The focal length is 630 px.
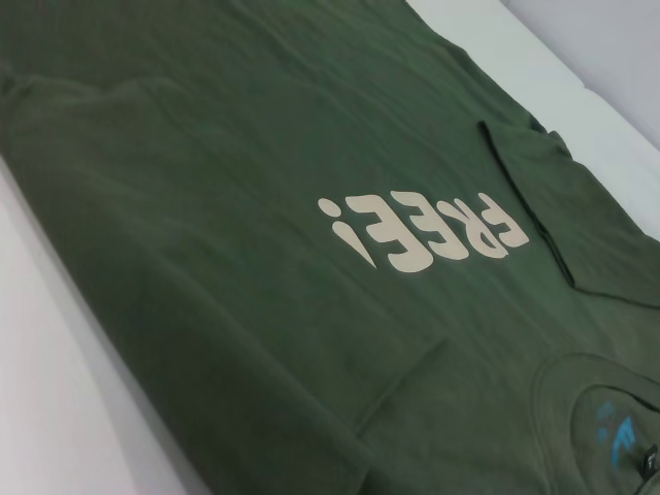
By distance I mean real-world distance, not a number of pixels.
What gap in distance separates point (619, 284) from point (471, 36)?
0.391 m

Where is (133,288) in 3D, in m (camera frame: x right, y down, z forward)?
(-0.066, 0.013, 0.219)

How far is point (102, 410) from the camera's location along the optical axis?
191 millimetres

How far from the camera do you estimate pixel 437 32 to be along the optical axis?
661mm

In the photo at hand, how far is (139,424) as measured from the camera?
0.194 meters

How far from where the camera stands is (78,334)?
0.204 m

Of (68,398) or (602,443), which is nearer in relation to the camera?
(68,398)

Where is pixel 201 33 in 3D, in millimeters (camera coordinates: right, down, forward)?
(-74, -132, 382)

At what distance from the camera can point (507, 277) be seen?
37.3 centimetres

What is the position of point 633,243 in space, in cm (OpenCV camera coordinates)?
(24.3, -0.6, 49.8)

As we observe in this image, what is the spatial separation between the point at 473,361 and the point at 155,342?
15.5 cm

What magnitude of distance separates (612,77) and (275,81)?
66.3cm

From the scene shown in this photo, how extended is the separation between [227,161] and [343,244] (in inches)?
2.74

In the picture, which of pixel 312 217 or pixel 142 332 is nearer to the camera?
pixel 142 332

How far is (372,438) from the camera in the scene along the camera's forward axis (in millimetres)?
230

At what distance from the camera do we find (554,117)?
67.5 cm

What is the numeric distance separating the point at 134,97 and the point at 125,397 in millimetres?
159

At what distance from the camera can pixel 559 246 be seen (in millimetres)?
433

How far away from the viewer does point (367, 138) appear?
403mm

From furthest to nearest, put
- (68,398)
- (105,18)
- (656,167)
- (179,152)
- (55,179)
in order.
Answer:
(656,167)
(105,18)
(179,152)
(55,179)
(68,398)

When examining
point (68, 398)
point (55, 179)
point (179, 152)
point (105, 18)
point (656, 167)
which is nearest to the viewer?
point (68, 398)

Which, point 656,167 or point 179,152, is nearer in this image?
point 179,152

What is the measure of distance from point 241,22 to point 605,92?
0.647 meters
